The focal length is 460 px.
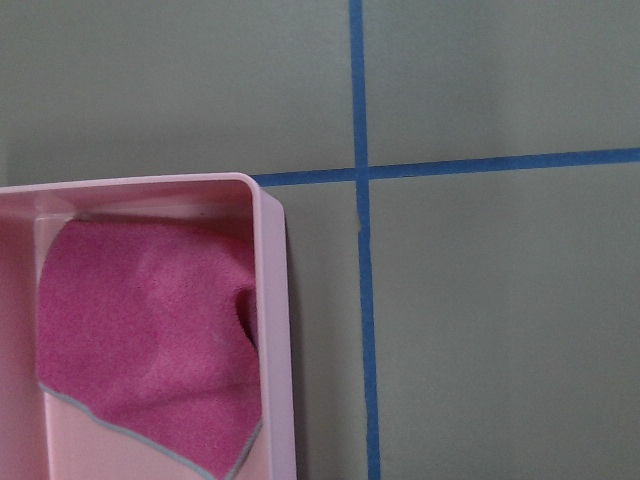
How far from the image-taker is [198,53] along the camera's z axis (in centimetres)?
38.1

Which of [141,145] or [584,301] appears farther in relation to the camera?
[141,145]

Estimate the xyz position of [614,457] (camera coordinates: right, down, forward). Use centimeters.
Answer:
(21.9, 16.4, 34.3)

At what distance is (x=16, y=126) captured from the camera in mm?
408

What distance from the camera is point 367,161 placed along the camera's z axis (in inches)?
14.32

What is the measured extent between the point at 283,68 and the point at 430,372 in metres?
0.268

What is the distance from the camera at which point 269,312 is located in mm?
291

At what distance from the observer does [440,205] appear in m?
0.357

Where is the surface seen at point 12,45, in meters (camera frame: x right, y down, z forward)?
(-0.273, -0.171, 0.406)

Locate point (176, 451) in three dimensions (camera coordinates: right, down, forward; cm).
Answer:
(-12.1, 17.8, 38.5)

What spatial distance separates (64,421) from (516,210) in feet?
1.379

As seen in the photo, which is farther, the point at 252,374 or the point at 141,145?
the point at 141,145

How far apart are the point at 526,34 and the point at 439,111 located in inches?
3.29

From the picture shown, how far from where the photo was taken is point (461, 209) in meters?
0.354

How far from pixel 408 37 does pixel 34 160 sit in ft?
1.099

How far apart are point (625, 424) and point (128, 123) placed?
18.05 inches

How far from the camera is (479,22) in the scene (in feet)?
1.143

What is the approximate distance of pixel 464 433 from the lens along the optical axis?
0.359 metres

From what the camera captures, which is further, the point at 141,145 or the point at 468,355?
the point at 141,145

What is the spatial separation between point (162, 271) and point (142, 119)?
130 mm

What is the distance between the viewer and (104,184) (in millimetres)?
292
